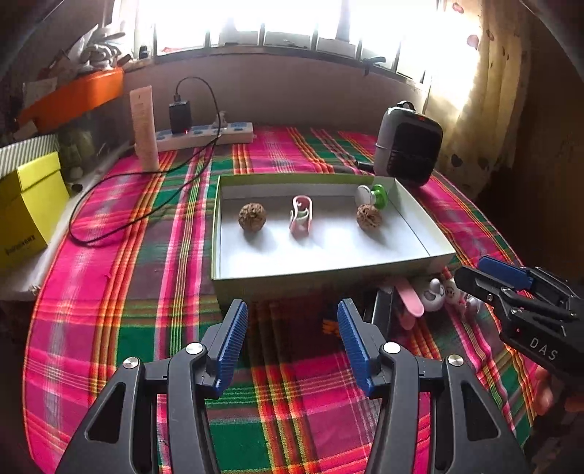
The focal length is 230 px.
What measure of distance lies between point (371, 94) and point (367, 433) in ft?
2.412

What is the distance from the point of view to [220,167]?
0.325 meters

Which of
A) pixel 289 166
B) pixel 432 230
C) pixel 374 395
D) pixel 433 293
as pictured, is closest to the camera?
pixel 374 395

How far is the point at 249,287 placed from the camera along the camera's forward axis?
0.516 ft

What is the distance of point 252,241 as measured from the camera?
0.221 metres

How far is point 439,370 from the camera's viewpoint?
0.063 meters

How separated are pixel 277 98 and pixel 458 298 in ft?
1.875

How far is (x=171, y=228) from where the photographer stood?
22.3cm

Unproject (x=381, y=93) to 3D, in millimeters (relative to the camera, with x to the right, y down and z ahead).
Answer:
(269, -465, 523)

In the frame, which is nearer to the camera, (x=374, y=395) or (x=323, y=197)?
(x=374, y=395)

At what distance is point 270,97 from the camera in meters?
0.481

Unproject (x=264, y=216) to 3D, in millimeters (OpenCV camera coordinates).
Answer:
(-27, -31, 224)

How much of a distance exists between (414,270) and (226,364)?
184 millimetres

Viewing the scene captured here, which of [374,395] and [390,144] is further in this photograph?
[390,144]

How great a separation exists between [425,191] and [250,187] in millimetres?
316

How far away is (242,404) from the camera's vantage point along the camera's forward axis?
0.121m

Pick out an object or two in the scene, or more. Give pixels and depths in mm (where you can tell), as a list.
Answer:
- pink clip [302,214]: 240 mm
- white-green spool [373,194]: 264 mm
- yellow box [26,208]
- pink tube [144,127]: 252 mm

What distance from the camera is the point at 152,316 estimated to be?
0.504ft
